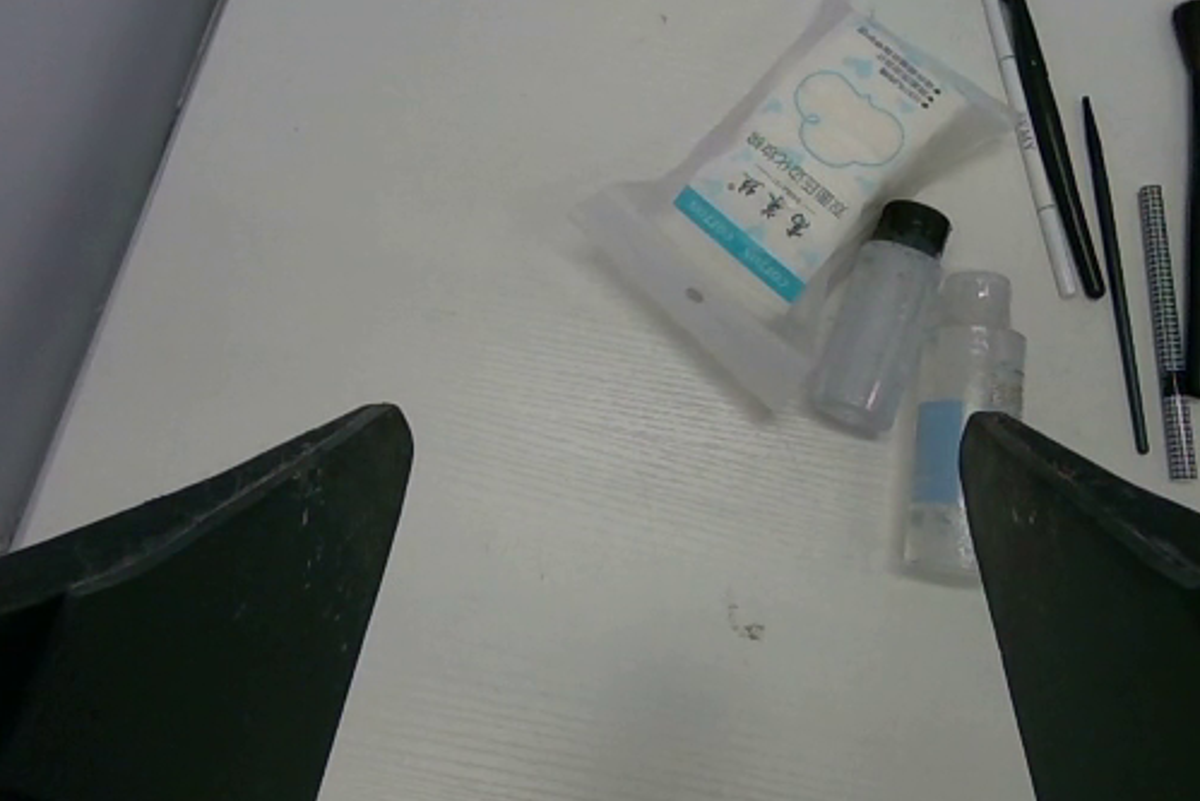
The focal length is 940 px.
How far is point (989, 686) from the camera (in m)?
0.364
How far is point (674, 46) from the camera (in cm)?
42.4
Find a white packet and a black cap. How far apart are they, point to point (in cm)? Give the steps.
White packet: pixel (737, 239), depth ≈ 36.6 cm
Black cap: pixel (907, 222), depth ≈ 37.5 cm
Gap across the image ≈ 6.9 cm
Depth gap = 37.5 − 36.6 = 0.9 cm
Distance = √(gap across the image² + depth gap²) = √(6.9² + 0.9²) = 7.0 cm
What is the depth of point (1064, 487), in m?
0.108
